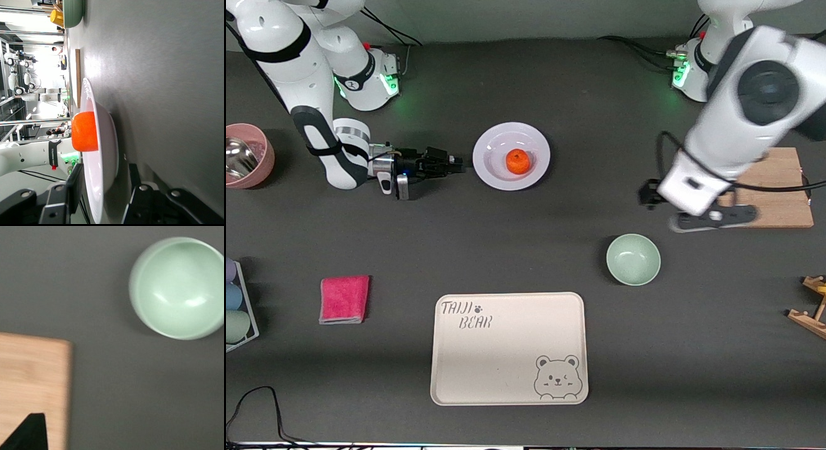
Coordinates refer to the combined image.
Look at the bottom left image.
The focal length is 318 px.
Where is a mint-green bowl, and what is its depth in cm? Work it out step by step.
Location: (182, 286)
Opposite edges: (160, 334), (205, 243)
Apparent size = sqrt((205 - 160)^2 + (334 - 243)^2) = 102 px
True size: about 13.6 cm
Distance from the camera = focal length * true size / apparent size = 318 * 13.6 / 102 = 42.4 cm
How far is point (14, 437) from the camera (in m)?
0.12
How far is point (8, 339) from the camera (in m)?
0.48
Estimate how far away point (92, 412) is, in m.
0.52
